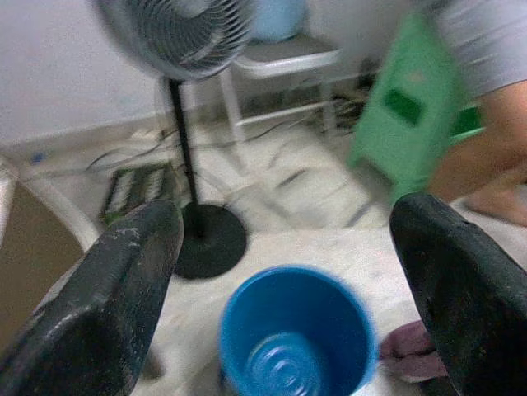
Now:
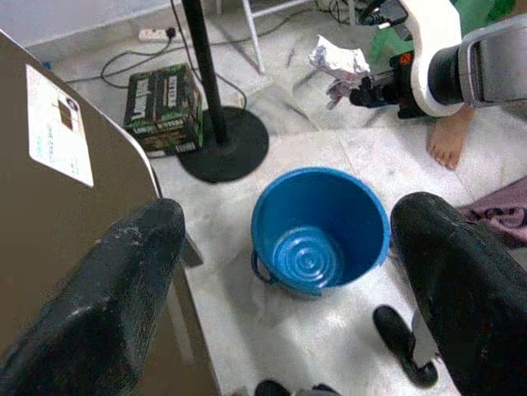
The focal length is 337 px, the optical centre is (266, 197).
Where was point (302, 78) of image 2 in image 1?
[284, 180]
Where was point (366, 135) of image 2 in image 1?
[348, 235]
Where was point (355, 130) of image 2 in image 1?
[337, 230]
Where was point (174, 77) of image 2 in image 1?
[155, 174]
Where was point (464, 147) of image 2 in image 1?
hidden
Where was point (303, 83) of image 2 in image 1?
[285, 184]
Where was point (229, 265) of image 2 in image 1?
[195, 378]
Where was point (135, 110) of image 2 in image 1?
[112, 202]
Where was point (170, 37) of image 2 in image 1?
[163, 138]
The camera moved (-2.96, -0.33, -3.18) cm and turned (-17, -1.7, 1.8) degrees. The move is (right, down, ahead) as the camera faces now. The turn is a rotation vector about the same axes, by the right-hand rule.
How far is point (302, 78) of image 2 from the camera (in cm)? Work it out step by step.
Match in image 1: (284, 180)
Lens distortion: small
Corrected for the turn = (284, 180) rotated by (17, 1.7, -1.8) degrees = (293, 74)
Disparity in x = 293 − 302 = -9 px, too small to triangulate
Depth by eye ≈ 114.2 cm
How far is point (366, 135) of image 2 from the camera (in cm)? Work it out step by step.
Match in image 1: (348, 235)
Lens distortion: small
Corrected for the turn = (348, 235) rotated by (17, 1.7, -1.8) degrees = (359, 131)
Disparity in x = 359 − 366 = -7 px, too small to triangulate
Depth by eye ≈ 103.7 cm
